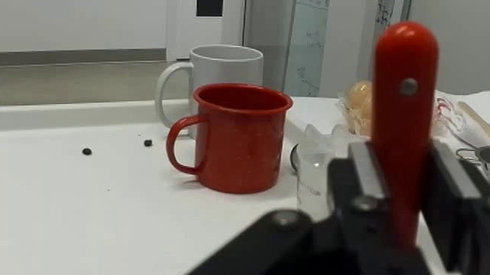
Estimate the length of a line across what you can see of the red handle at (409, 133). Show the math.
Physical span: about 1.7 cm
Edge pixels: (371, 130), (430, 135)
Span in pixels = sqrt((430 - 371)^2 + (135 - 130)^2) = 59 px
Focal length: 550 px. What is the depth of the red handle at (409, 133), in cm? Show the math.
Depth = focal length * physical span / span in pixels = 550 * 1.7 / 59 = 15.8 cm
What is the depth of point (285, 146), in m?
0.591
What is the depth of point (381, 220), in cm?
12.4
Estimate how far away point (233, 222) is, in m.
0.433
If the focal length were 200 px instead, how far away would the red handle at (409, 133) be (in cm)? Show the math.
Depth = focal length * physical span / span in pixels = 200 * 1.7 / 59 = 5.8 cm
